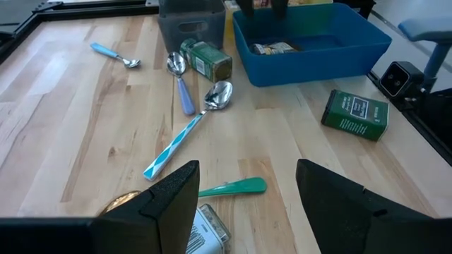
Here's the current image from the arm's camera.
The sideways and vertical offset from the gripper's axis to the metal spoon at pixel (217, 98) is 0.029 m left and 0.024 m down.
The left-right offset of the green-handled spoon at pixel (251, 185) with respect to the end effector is 0.018 m right.
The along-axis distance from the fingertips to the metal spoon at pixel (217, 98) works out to 0.268 m.
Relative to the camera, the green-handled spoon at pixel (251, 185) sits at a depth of 0.274 m.
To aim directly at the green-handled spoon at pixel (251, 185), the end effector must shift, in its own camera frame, down.
